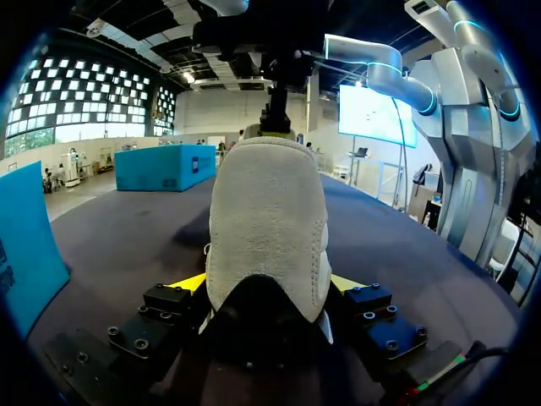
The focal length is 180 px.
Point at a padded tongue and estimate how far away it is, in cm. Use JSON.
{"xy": [269, 233], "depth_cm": 8.4}
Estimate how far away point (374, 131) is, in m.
1.658
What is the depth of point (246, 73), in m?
5.540
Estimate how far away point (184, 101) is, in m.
6.114
